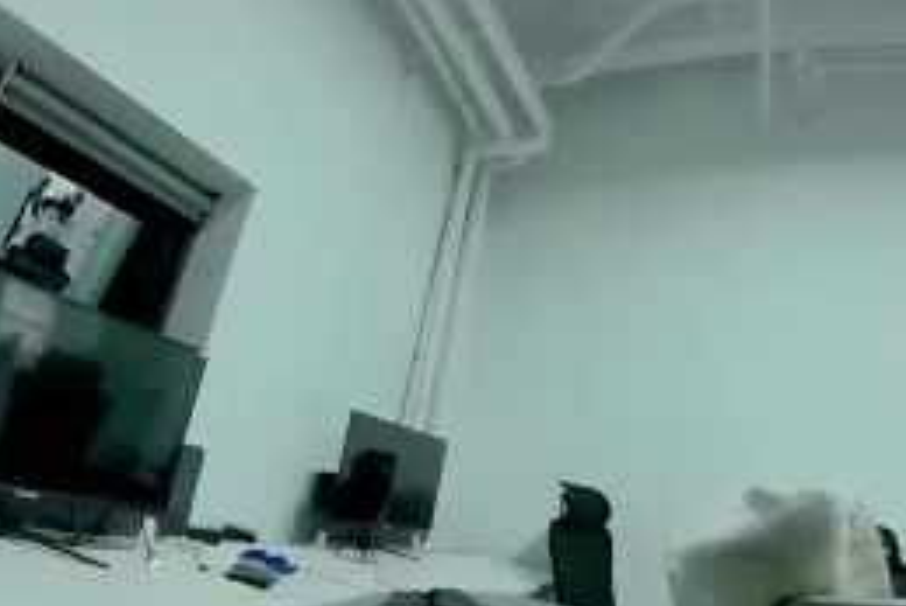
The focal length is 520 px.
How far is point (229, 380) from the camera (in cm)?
143.2
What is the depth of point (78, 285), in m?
1.418
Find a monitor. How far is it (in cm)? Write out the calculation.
Pixel: (390, 464)
Opposite edges: (377, 525), (401, 430)
Size in the image = √((401 - 377)² + (525 - 430)²) = 98 px
Real size ≈ 33.1 cm
Depth = focal length · real size / size in the image = 520 · 33.1 / 98 = 175.6 cm
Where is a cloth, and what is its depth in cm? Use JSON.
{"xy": [764, 551], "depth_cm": 21.8}
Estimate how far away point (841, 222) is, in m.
1.952
